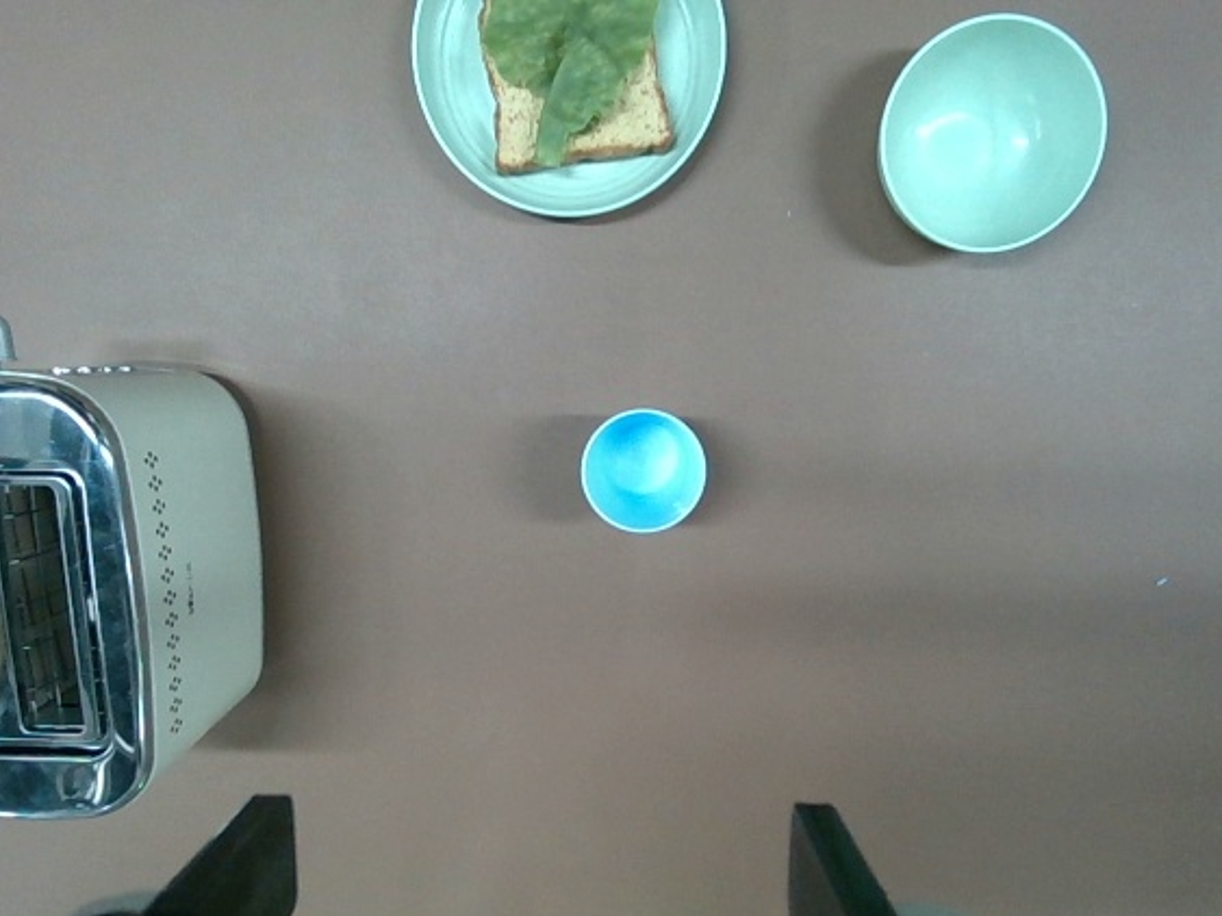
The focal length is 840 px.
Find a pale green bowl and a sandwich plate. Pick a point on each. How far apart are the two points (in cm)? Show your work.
Pale green bowl: pixel (993, 129), depth ≈ 54.2 cm
Sandwich plate: pixel (448, 59), depth ≈ 54.1 cm
Difference in the image plane ≈ 35.6 cm
Depth difference = 54.2 - 54.1 = 0.1 cm
Total distance = √(difference in the image plane² + depth difference²) = √(35.6² + 0.1²) = 35.6 cm
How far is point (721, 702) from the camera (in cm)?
64.0
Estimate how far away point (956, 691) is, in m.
0.634
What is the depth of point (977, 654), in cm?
62.7
